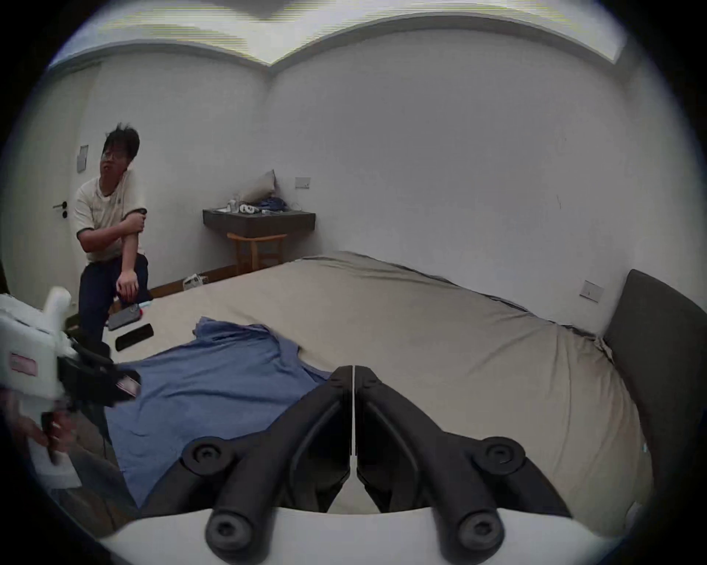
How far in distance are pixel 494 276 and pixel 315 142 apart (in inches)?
63.23

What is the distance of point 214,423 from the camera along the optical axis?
0.920 ft

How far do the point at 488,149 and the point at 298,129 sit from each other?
1.502 m

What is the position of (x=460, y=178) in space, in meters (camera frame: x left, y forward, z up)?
(-0.603, 0.984, 0.589)

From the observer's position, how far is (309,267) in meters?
1.122

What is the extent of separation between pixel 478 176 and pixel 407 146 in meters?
0.465

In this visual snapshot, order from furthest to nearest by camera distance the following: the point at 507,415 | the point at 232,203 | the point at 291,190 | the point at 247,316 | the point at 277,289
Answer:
the point at 291,190 > the point at 232,203 > the point at 277,289 > the point at 247,316 > the point at 507,415

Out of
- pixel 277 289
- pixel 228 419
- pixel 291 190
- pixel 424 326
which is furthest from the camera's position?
pixel 291 190

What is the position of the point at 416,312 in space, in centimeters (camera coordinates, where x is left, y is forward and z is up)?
(-25.1, 80.8, -11.6)

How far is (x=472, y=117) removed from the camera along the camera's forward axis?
0.813 m

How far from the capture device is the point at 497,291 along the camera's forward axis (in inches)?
40.75

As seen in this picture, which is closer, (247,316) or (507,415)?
(507,415)

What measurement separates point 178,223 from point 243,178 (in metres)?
0.774

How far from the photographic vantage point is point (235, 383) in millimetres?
381

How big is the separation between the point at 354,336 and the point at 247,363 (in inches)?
12.54

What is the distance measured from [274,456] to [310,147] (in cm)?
185.8

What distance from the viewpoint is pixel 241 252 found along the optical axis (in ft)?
4.721

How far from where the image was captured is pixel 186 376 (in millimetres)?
351

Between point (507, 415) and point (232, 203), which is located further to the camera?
point (232, 203)

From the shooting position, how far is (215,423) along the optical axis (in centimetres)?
28.2

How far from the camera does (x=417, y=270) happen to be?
129.0 centimetres

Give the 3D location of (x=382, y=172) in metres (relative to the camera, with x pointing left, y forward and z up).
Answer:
(-0.187, 1.227, 0.713)
